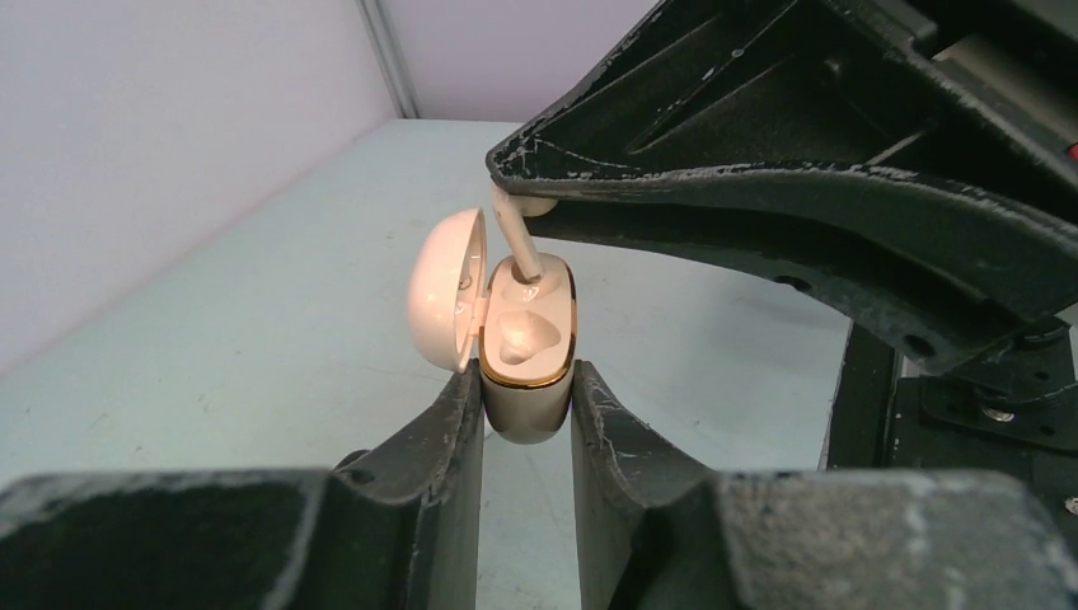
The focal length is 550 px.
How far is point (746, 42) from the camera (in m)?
0.124
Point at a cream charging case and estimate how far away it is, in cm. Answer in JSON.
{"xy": [518, 314], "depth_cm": 13.5}
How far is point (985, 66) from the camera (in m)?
0.100
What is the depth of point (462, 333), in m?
0.120
